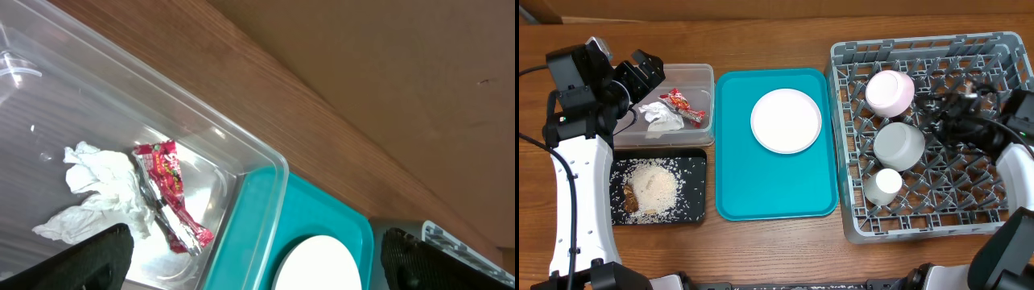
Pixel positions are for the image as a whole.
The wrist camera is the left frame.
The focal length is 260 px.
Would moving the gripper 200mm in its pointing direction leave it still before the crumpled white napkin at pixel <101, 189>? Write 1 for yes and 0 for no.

0

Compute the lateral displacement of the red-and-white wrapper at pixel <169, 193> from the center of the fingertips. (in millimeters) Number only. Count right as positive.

-96

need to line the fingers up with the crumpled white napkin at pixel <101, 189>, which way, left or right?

left

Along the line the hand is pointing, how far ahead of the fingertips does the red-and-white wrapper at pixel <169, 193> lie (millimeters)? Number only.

160

